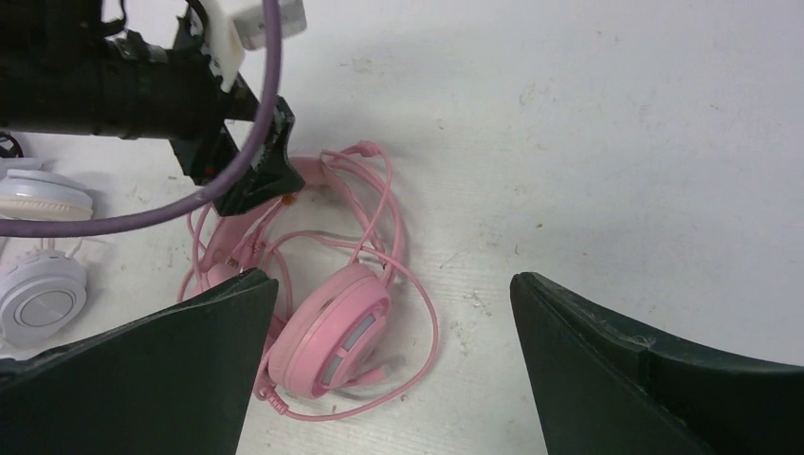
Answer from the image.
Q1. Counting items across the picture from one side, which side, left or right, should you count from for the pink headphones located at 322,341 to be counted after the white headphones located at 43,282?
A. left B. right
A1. A

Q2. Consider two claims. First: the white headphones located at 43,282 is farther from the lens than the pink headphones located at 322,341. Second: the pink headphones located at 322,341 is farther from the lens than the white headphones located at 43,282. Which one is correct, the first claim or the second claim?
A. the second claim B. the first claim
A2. B

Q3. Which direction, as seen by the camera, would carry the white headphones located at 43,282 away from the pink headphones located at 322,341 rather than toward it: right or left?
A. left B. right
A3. A

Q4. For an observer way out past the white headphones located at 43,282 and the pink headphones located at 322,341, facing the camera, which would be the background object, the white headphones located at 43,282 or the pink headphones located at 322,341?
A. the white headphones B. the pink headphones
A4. B

